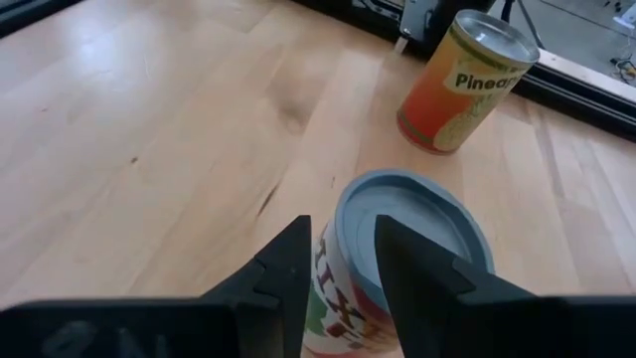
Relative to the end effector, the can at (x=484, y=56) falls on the right.
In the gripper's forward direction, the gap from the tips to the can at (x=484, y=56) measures 14.0 centimetres.
